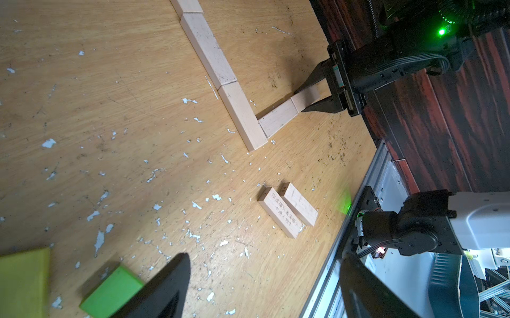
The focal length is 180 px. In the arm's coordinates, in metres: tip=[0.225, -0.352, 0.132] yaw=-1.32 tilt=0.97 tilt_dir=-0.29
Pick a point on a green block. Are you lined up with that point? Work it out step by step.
Green block: pixel (113, 292)
Spot straight below the gripper: (191, 243)
Offset right in the picture ≈ -0.058 m
Offset up in the picture ≈ -0.029 m
Picture right, in the arm's axes = (cos(yaw), sin(yaw)) = (cos(-1.32), sin(-1.32)) = (0.248, -0.969)
Picture up, in the arm's axes = (-sin(yaw), cos(yaw)) = (0.969, 0.248)
Move = offset right · picture right + offset up · picture up = -0.058 · (0.248, -0.969) + (-0.029) · (0.969, 0.248) = (-0.042, 0.049) m
Goal = tip + move = (0.225, -0.352) + (-0.042, 0.049) = (0.183, -0.303) m
Length of the move = √((-0.042)² + 0.049²) = 0.065 m
Lined up (within 0.02 m)? 0.065 ≥ 0.02, so no
